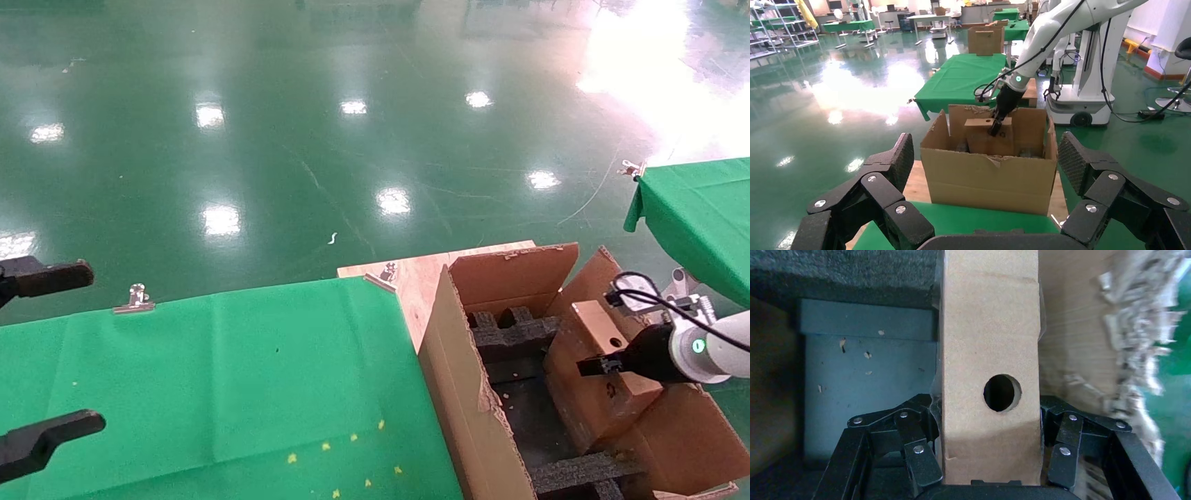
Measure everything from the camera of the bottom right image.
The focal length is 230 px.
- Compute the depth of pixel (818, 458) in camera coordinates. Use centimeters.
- 30.0 cm
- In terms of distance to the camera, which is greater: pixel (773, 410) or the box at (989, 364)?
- Pixel (773, 410)
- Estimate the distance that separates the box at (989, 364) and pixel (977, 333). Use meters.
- 0.016 m
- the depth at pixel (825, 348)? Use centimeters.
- 28.9 cm
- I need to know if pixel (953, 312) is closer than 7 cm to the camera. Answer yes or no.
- No
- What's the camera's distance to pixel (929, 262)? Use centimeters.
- 21.6 cm
